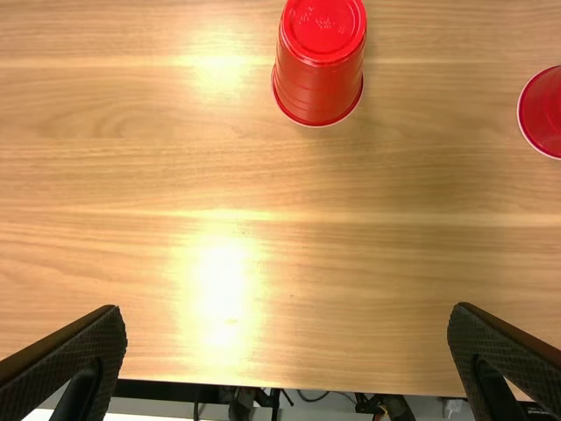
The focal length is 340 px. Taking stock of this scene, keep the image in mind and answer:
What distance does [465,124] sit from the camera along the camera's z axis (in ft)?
1.148

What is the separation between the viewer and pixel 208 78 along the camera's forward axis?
0.362m

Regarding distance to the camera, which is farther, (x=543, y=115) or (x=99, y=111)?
(x=99, y=111)

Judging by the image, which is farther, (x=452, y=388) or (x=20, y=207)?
(x=20, y=207)

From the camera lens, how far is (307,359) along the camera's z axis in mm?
354

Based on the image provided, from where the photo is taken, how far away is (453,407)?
1.184 feet

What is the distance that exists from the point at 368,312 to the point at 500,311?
0.134m

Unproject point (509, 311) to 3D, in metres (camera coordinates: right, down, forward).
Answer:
(0.230, 0.105, 0.345)

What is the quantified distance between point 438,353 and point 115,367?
353 mm

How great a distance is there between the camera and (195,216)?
14.24 inches

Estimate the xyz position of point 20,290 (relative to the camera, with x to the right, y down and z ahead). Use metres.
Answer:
(-0.287, 0.089, 0.370)

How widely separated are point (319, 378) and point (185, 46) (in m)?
0.377

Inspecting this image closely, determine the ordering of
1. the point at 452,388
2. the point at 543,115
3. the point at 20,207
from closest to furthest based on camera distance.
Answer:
1. the point at 543,115
2. the point at 452,388
3. the point at 20,207

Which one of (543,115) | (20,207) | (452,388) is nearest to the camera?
(543,115)

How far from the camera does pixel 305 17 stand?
0.247m

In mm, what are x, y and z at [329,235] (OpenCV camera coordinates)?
(47, 27, 355)

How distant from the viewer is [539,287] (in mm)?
344

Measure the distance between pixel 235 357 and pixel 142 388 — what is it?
0.408 ft

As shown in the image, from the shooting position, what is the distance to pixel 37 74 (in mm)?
371

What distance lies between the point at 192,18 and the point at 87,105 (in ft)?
0.483

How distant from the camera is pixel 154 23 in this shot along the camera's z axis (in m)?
0.366

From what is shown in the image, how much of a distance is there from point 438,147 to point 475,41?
117mm
